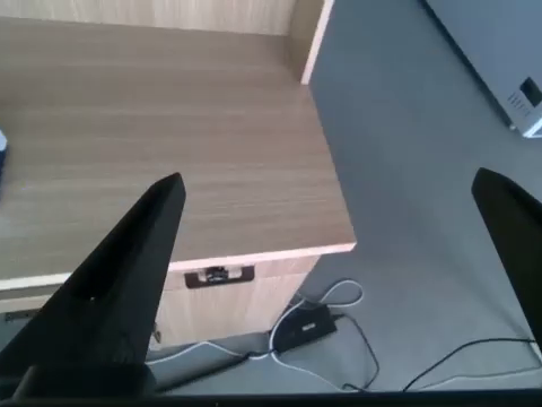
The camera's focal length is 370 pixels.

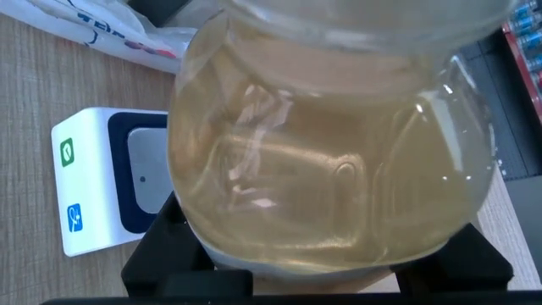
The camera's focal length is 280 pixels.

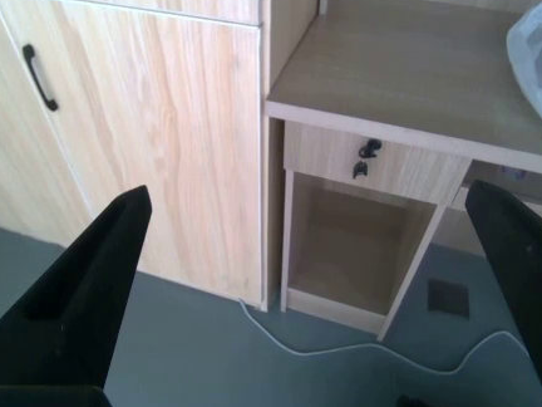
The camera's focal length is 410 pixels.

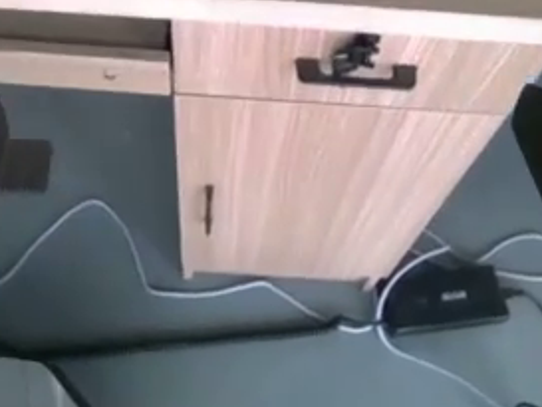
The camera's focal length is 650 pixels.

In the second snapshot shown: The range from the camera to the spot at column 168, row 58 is 27.7 cm.
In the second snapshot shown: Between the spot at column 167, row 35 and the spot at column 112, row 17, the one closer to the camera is the spot at column 112, row 17.
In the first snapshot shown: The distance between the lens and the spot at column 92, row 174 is 50.9 cm.
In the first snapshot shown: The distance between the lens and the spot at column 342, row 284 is 118.2 cm.
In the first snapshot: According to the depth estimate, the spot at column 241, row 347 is 101.5 cm from the camera.
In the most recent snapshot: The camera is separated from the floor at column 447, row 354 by 103.4 cm.
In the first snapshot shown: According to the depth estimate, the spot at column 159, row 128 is 56.8 cm from the camera.
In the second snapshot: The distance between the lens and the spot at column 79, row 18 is 22.8 cm.
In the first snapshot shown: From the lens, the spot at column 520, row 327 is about 124.5 cm away.
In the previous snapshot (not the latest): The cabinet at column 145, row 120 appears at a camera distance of 67.8 cm.
